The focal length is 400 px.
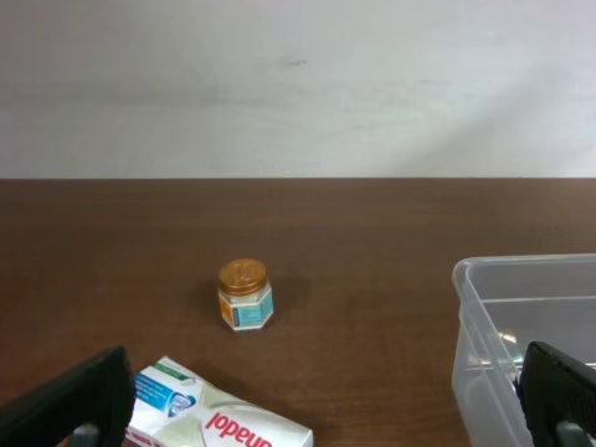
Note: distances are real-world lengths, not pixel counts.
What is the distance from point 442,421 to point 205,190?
45.1 cm

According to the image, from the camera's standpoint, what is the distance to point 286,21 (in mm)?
531

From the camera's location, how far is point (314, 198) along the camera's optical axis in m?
0.572

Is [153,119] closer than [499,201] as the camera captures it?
No

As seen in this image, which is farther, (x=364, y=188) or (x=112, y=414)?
(x=364, y=188)

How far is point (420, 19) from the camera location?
51.5 centimetres

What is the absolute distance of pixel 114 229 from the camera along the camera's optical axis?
51.4 cm

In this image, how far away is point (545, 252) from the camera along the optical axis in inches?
16.92

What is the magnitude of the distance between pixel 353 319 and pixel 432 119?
357 mm

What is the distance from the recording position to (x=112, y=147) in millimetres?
632

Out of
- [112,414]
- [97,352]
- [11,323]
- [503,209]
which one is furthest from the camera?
[503,209]

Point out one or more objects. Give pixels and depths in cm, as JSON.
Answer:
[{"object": "jar", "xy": [242, 294], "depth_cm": 32.8}, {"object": "box", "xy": [211, 416], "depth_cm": 24.2}]

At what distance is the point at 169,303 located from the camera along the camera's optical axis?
388mm

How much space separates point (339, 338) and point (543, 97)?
470 mm

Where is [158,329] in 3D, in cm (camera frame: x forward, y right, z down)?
(35.7, -11.9, 9.1)

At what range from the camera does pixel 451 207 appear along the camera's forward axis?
0.531 m

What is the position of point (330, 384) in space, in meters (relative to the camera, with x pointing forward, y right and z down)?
(0.297, 0.025, 0.119)

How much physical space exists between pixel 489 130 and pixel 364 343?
0.412 m
